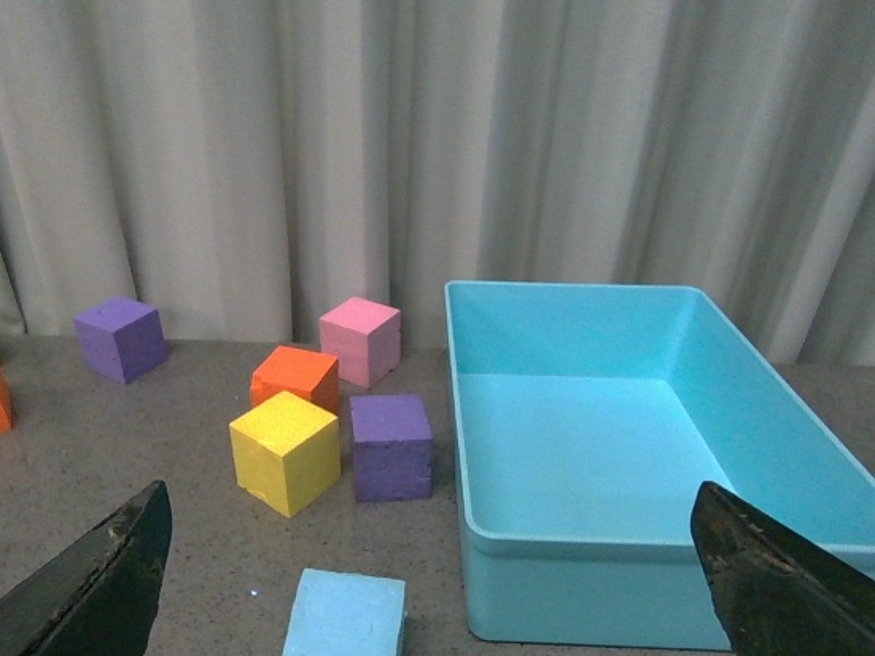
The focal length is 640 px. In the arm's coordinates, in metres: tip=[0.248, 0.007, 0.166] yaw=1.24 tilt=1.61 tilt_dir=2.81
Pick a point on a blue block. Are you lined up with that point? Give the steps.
Blue block: at (342, 644)
Where the gripper would land, going straight down: below the picture
Gap right in the picture ≈ -0.027 m
Gap up in the picture ≈ 0.139 m
Picture right, in the arm's axes = (cos(yaw), sin(yaw)) = (cos(1.24), sin(1.24)) = (0.325, 0.946)
Picture up, in the arm's axes = (-sin(yaw), cos(yaw)) = (-0.946, 0.325)
Move = gap right × picture right + gap up × picture up = -0.027 × (0.325, 0.946) + 0.139 × (-0.946, 0.325) = (-0.140, 0.020) m
Goal = tip + move = (0.248, 0.007) + (-0.140, 0.020) = (0.108, 0.027) m
Distance to move = √((-0.140)² + 0.020²) = 0.141 m
Lined up (within 0.02 m)? 0.141 ≥ 0.02, so no
